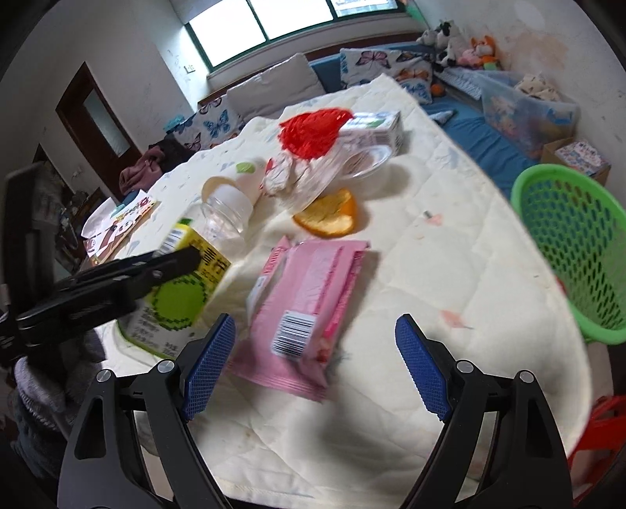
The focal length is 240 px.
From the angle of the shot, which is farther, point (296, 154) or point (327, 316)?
point (296, 154)

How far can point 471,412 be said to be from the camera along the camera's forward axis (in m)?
0.048

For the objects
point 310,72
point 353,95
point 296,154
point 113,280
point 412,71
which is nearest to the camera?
point 113,280

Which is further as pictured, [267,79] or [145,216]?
[267,79]

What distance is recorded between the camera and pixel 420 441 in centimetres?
9.8

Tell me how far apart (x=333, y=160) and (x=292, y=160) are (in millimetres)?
42

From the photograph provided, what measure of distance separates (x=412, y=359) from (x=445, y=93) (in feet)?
5.320

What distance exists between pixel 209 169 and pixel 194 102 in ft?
5.797

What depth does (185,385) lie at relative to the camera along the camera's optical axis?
0.064 m

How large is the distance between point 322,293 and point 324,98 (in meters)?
0.524

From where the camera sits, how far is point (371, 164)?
212mm

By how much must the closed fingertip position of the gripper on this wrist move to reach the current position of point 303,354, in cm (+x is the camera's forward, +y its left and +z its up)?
(0.6, 0.8, -2.4)

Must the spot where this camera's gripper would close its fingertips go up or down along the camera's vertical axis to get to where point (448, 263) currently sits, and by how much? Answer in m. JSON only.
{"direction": "up", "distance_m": 0.028}

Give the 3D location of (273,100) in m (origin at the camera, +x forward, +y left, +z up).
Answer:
(1.326, 0.270, 0.985)

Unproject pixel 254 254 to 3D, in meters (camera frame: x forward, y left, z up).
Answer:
(0.247, 0.063, -0.002)

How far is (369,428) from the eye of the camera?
114mm

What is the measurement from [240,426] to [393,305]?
0.475 ft

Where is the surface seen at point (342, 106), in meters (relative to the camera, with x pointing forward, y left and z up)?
(0.451, -0.059, 0.315)

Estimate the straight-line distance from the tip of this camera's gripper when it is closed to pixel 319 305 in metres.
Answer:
0.023

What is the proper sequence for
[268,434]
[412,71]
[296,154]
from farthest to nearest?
[412,71]
[296,154]
[268,434]

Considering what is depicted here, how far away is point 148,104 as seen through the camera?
1439mm

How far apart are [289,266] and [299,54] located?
1.623 metres

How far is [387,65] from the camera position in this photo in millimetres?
1096

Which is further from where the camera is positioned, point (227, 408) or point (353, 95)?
point (353, 95)

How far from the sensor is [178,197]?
461mm

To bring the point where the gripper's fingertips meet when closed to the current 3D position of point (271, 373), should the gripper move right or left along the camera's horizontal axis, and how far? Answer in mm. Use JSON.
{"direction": "left", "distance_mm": 29}

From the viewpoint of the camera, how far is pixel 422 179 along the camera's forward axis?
23.2cm
